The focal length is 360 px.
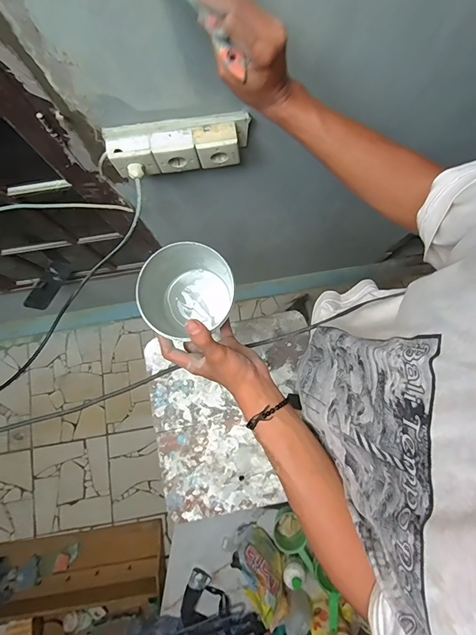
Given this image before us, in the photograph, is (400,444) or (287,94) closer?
(400,444)

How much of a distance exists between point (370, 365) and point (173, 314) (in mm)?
325

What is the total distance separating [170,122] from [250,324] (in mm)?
447

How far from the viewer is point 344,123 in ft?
1.379

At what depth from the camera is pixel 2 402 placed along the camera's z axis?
8.193ft

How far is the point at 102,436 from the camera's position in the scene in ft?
8.032

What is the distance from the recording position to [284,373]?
0.756m

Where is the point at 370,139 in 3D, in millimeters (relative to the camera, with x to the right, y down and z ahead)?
(163, -218, 416)

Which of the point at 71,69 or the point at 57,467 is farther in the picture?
the point at 57,467

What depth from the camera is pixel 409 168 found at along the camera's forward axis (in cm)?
39.9

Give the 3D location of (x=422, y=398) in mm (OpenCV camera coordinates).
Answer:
(124, 53, 241)

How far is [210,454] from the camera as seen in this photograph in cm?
76.4

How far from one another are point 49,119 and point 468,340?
0.787 m

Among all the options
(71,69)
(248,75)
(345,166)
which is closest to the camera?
(248,75)

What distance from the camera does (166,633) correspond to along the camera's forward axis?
1609mm

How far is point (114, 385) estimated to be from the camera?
239.7cm

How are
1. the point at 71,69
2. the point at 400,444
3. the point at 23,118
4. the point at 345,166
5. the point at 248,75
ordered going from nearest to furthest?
the point at 400,444
the point at 248,75
the point at 345,166
the point at 71,69
the point at 23,118

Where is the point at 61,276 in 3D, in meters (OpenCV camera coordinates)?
(-0.745, -0.182, 1.590)

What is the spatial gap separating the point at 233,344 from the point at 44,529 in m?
2.530

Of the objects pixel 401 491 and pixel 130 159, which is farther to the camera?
pixel 130 159

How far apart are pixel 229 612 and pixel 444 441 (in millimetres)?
1818

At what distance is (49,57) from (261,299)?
1.937 meters

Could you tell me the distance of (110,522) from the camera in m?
2.350
